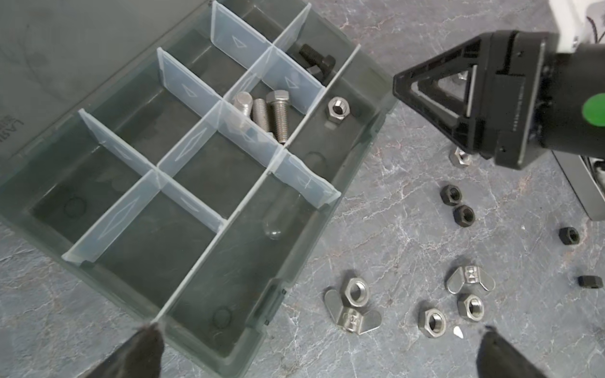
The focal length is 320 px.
Question: Tell me the distance from the viewpoint to the surface at [160, 113]. [meters] Number only.
Answer: 0.300

Question: Tell me the distance from the viewpoint to the surface at [427, 231]. [meters] Number only.
Answer: 0.358

Question: Tell me the distance from the viewpoint to the surface at [139, 144]. [meters] Number only.
Answer: 0.289

Question: Tell me the distance from the viewpoint to the surface at [434, 373]. [meters] Number only.
Answer: 0.319

